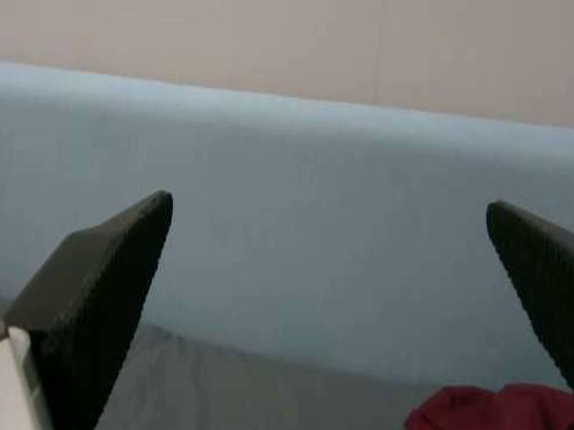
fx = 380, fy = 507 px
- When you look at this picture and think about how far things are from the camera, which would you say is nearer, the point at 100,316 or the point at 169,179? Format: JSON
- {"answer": "point at 100,316"}
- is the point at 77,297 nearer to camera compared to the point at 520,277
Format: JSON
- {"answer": true}
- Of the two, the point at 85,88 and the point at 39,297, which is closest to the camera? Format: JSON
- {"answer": "point at 39,297"}
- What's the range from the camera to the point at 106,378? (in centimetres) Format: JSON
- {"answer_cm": 8.7}
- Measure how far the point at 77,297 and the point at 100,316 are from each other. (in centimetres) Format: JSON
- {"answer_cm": 0.7}
